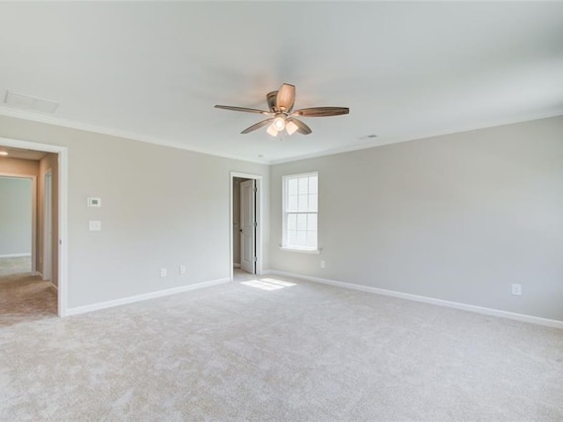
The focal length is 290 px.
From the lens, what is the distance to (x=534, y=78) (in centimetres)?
265

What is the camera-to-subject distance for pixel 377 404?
2.00 m

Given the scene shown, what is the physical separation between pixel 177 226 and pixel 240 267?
101 inches

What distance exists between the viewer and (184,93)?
2.87 meters

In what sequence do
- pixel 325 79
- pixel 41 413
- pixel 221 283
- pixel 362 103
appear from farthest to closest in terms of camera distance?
1. pixel 221 283
2. pixel 362 103
3. pixel 325 79
4. pixel 41 413

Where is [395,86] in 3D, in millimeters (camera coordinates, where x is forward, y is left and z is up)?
(2758, -1069, 1164)

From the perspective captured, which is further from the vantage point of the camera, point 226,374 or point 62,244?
point 62,244

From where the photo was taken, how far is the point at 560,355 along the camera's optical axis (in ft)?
8.94

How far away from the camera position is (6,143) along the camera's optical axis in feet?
10.7

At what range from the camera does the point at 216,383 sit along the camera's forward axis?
2212mm

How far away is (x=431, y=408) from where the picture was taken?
1960 mm

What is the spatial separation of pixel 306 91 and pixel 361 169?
8.23ft

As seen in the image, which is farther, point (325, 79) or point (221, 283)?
point (221, 283)

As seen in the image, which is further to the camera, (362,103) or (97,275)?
(97,275)

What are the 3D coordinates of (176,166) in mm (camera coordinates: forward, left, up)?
(4851, 1743, 734)

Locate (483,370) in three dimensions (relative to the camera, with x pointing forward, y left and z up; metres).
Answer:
(2.44, -1.66, -1.32)

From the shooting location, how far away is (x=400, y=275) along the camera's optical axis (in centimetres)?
457

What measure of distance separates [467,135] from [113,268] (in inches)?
204

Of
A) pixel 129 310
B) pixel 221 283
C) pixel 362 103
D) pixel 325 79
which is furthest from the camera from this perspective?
pixel 221 283

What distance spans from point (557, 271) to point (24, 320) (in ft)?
20.6

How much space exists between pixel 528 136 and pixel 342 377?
11.7ft

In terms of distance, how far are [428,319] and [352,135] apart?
106 inches

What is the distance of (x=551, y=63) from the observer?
2398 mm
